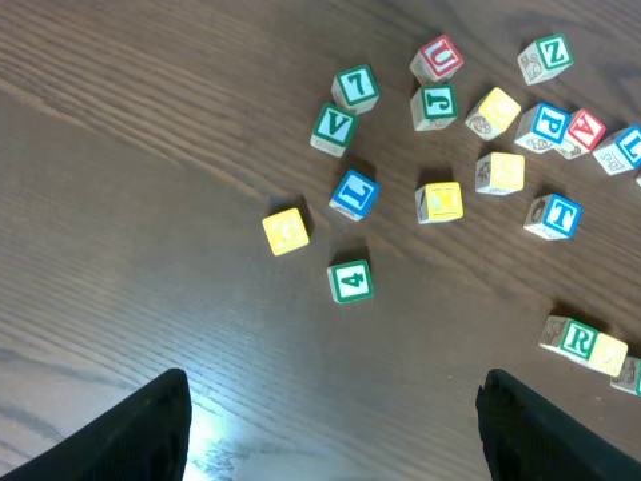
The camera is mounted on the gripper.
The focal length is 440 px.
The direct distance between the yellow block near 498,108 and the yellow cube near 285,229 works out to 8 inches.
Measured across, the yellow cube near 285,229 comes to 1 inch.
The z-distance from the camera to the yellow block near 498,108 is 15 inches.
